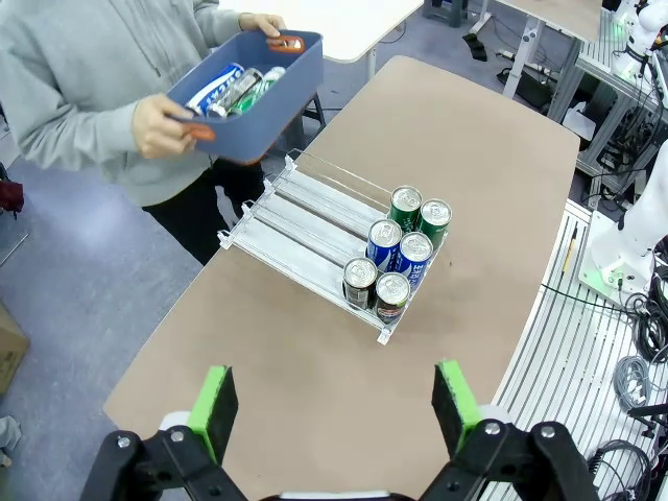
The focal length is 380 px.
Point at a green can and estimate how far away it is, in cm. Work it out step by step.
Pixel: (407, 198)
Opposite edges: (391, 206), (419, 210)
Size in pixels = √((419 - 391)² + (210 - 206)²) = 28 px
Actual size ≈ 4.6 cm
Depth = focal length · actual size / size in pixels = 380 · 4.6 / 28 = 62.4 cm
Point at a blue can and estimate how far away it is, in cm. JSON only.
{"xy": [415, 249], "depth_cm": 56.6}
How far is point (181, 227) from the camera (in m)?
0.990
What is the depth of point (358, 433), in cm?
57.7
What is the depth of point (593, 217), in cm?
88.3
